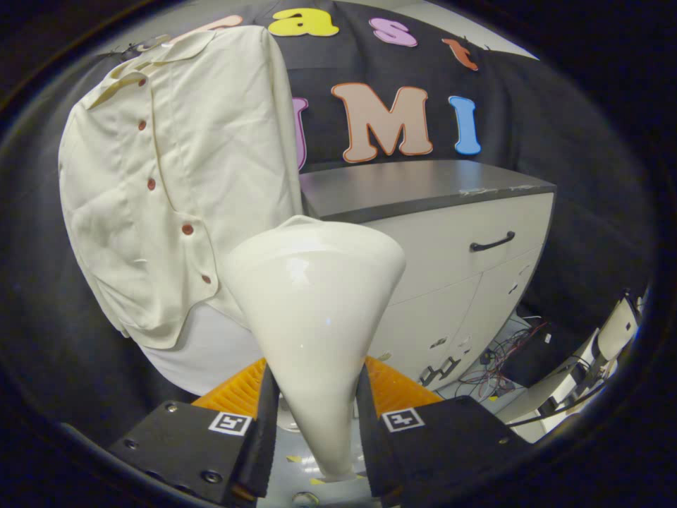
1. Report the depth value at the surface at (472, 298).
32.0 centimetres
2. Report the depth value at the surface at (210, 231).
22.3 centimetres
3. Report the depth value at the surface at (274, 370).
10.3 centimetres
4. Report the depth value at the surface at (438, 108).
53.9 centimetres
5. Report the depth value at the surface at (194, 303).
25.1 centimetres
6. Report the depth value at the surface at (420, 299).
26.3 centimetres
